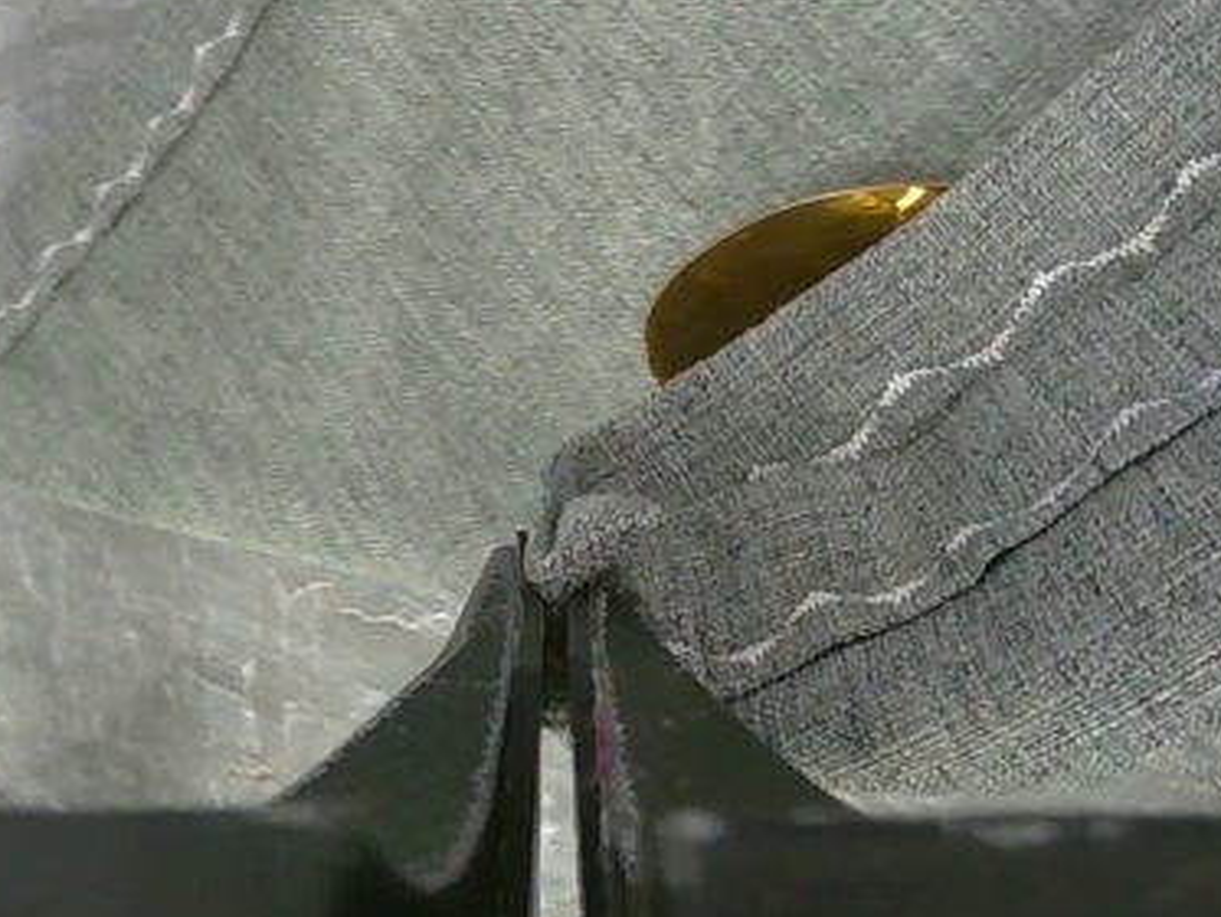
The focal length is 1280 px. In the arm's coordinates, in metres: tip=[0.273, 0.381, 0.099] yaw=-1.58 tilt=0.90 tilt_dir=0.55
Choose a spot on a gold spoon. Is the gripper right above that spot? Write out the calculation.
Gold spoon: at (777, 257)
Spot straight below the gripper: (834, 475)
Offset right in the picture: about 0.000 m
Offset up in the picture: about 0.037 m
Picture right, in the arm's axes = (cos(yaw), sin(yaw)) = (cos(-1.58), sin(-1.58)) = (-0.009, -1.000)
Picture up, in the arm's axes = (-sin(yaw), cos(yaw)) = (1.000, -0.009)
Move = offset right * picture right + offset up * picture up = 0.000 * (-0.009, -1.000) + 0.037 * (1.000, -0.009) = (0.037, 0.000) m
Goal = tip + move = (0.273, 0.381) + (0.037, 0.000) = (0.310, 0.381) m
Distance to move = sqrt(0.037^2 + 0.000^2) = 0.037 m
Lined up (within 0.02 m)? 0.037 >= 0.02, so no
